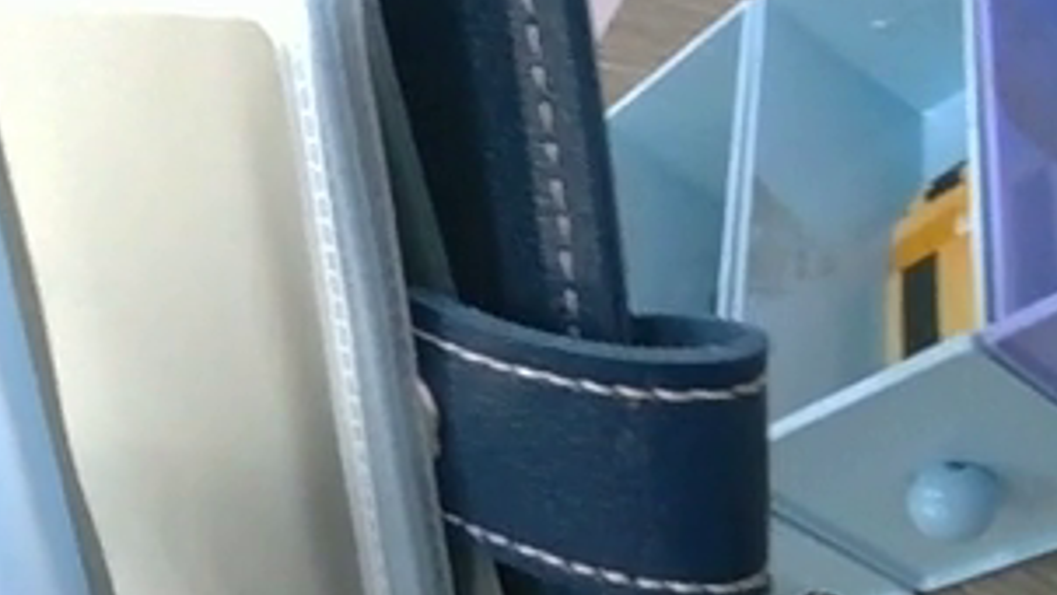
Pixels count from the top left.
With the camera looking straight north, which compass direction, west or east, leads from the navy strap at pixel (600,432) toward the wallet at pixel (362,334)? West
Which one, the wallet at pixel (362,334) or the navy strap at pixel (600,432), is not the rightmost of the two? The wallet
